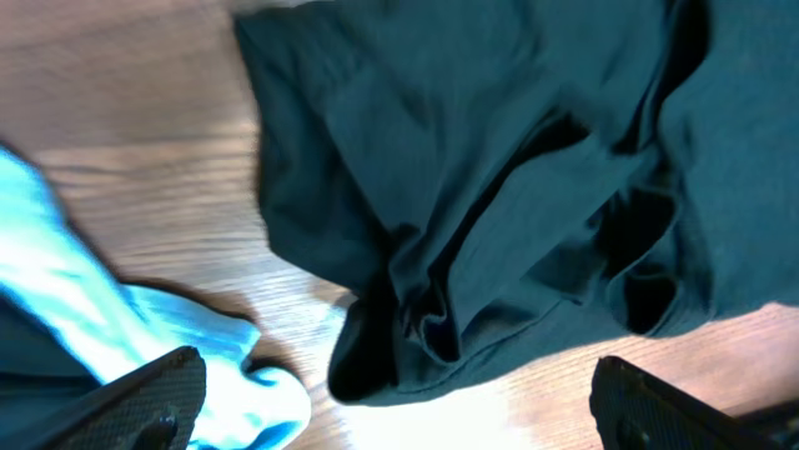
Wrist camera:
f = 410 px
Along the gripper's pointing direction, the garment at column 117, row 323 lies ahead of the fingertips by 8.8 cm.
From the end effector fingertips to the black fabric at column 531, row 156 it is 13.0 cm.
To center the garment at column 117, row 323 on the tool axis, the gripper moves 14.1 cm to the left and 6.0 cm down.
